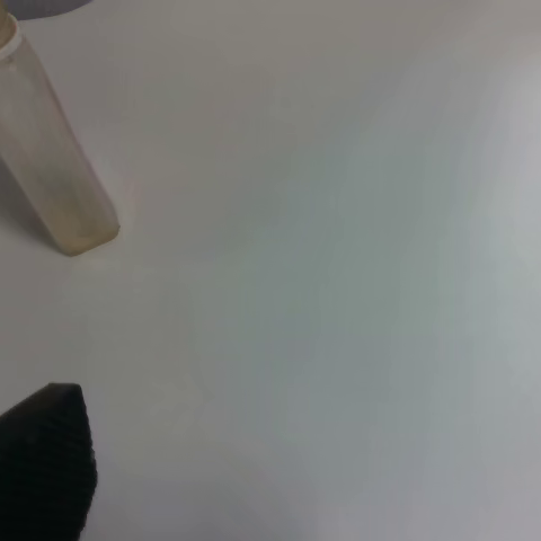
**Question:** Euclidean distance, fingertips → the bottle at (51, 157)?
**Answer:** about 40 centimetres

